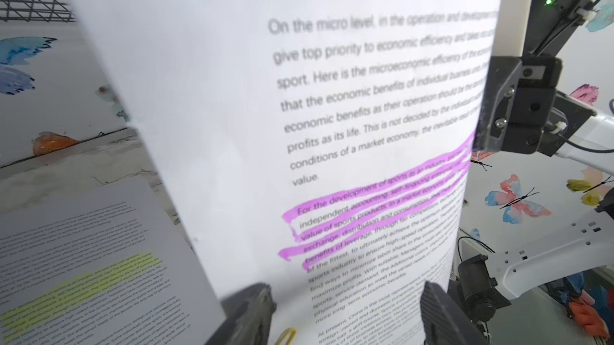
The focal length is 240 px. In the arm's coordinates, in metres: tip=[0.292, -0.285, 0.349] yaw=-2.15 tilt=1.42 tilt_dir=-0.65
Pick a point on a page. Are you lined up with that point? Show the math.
Page: at (329, 90)
Going straight down, the gripper lands at: (315, 324)
Offset right in the image ≈ -0.032 m (measured in the arm's xy plane; from this camera angle, the point appears right of the landing spot)
Offset up in the image ≈ 0.020 m
Image right, in the arm's axes = (cos(yaw), sin(yaw)) = (cos(-2.15), sin(-2.15)) = (-0.547, -0.837)
Image up, in the arm's axes = (-sin(yaw), cos(yaw)) = (0.837, -0.547)
Move = offset right · image right + offset up · image up = -0.032 · (-0.547, -0.837) + 0.020 · (0.837, -0.547) = (0.034, 0.016) m
Target = tip + move = (0.292, -0.285) + (0.034, 0.016) = (0.326, -0.269) m
Length of the move = √(0.034² + 0.016²) = 0.038 m
Lined up (within 0.02 m)? 0.038 ≥ 0.02, so no
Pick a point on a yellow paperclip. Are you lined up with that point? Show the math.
Yellow paperclip: at (281, 344)
Going straight down, the gripper lands at: (315, 324)
Offset right in the image ≈ -0.013 m
Offset up in the image ≈ -0.006 m
Image right, in the arm's axes = (cos(yaw), sin(yaw)) = (cos(-2.15), sin(-2.15)) = (-0.547, -0.837)
Image up, in the arm's axes = (-sin(yaw), cos(yaw)) = (0.837, -0.547)
Move = offset right · image right + offset up · image up = -0.013 · (-0.547, -0.837) + (-0.006) · (0.837, -0.547) = (0.002, 0.014) m
Target = tip + move = (0.292, -0.285) + (0.002, 0.014) = (0.294, -0.271) m
Length of the move = √(0.002² + 0.014²) = 0.014 m
Lined up (within 0.02 m)? 0.014 < 0.02, so yes
